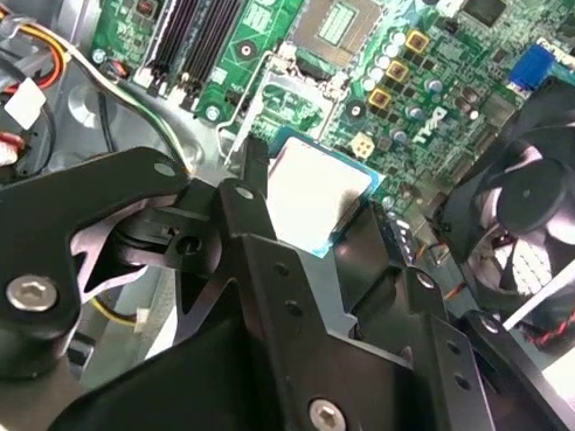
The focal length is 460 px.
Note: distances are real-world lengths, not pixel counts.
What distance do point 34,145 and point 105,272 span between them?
0.243 metres

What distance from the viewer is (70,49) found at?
0.252 metres

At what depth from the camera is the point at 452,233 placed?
249 mm

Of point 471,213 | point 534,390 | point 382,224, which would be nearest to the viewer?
point 534,390

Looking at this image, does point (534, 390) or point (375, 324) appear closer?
point (534, 390)

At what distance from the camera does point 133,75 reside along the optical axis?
10.69 inches

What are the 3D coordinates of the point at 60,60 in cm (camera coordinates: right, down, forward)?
(-12.3, -8.4, 24.7)

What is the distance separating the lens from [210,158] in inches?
12.30

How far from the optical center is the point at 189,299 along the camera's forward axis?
10.8 centimetres

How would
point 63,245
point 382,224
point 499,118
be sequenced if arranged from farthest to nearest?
point 499,118 → point 382,224 → point 63,245

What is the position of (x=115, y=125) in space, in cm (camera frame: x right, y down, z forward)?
(-11.3, -5.9, 30.0)

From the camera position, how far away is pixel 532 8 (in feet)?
0.849

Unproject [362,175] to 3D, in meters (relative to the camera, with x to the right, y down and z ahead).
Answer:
(0.024, -0.013, 0.149)

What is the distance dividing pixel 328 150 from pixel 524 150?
138 millimetres

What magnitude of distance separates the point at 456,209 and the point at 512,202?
41 mm

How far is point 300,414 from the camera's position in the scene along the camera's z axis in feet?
0.199

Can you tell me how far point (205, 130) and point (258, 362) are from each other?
0.820ft

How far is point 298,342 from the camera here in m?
0.073

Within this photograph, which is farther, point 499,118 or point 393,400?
point 499,118

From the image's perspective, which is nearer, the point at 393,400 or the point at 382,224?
the point at 393,400

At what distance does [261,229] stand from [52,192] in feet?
0.138

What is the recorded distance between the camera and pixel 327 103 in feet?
0.919

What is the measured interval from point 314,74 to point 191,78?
0.238 feet
